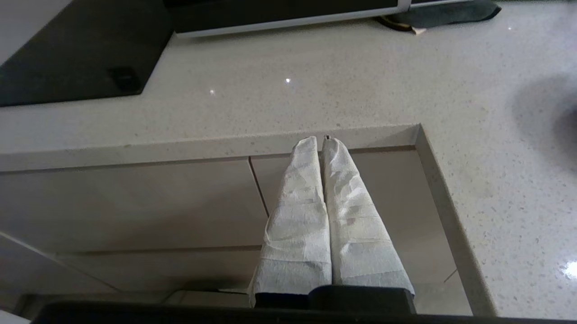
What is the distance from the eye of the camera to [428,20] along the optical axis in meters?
0.436

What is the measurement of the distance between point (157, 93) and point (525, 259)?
18.68 inches

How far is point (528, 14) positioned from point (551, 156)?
0.883 feet

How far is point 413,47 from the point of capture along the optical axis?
1.351 feet

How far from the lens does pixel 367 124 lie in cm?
33.0

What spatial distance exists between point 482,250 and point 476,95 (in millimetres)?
190

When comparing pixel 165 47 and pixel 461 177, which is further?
pixel 165 47

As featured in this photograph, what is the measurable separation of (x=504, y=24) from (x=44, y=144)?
67.0cm

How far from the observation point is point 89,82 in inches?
19.07

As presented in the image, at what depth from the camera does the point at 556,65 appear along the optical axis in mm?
355

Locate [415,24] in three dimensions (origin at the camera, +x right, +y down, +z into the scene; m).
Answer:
(0.187, -0.211, 0.437)

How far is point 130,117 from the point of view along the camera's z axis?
0.405 meters

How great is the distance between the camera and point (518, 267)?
0.227 meters

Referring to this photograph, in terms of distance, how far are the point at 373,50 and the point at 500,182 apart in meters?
0.248

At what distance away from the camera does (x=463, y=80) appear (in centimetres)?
35.4

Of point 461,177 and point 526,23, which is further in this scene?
point 526,23

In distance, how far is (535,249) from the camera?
235 mm

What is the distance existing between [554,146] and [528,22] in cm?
23.4

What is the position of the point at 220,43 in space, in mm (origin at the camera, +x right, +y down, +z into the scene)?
(-121, -205, 493)

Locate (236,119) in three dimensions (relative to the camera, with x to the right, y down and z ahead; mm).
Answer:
(-69, -57, 369)

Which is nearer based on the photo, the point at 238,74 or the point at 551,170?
the point at 551,170
